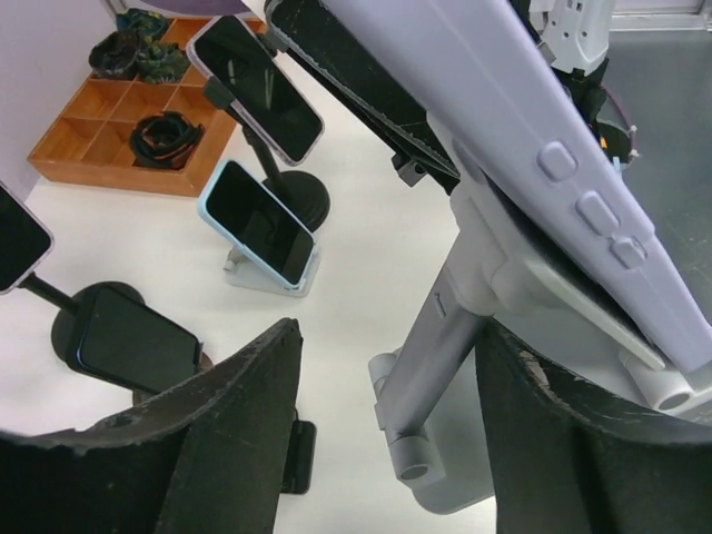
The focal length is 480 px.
Q1. Out of point <272, 116> and the stand near <433, 354>, which one is the farther away? Answer in a sentence.
A1. As for point <272, 116> and the stand near <433, 354>, the farther away is point <272, 116>.

Q2. Out of point <16, 108> and point <421, 436>, which one is the farther away? Answer in a sentence.
A2. As for point <16, 108> and point <421, 436>, the farther away is point <16, 108>.

Q3. Out of point <399, 401> and point <45, 83>, which one is the farther away? Answer in a sentence.
A3. As for point <399, 401> and point <45, 83>, the farther away is point <45, 83>.

Q4. Find the depth of point <702, 47>. Answer in a sentence.
A4. From the lens, point <702, 47> is about 68.5 cm away.

